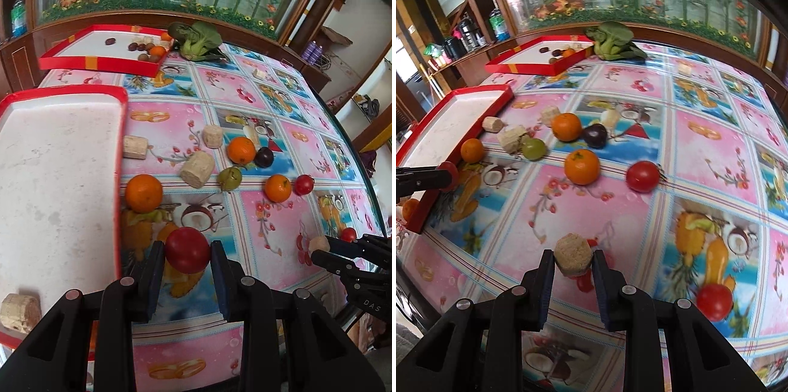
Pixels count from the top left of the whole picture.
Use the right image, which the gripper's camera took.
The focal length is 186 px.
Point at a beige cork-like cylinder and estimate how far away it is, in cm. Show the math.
Pixel: (573, 255)
Opposite edges: (563, 236), (583, 274)
Span in the image = √((583 - 563)² + (274 - 236)²) = 43 px
Physical span ≈ 2.7 cm
Distance from the camera = focal length · physical span / span in the image = 186 · 2.7 / 43 = 11.7 cm
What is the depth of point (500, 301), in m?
0.066
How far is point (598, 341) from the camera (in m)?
0.119
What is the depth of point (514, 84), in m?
0.333
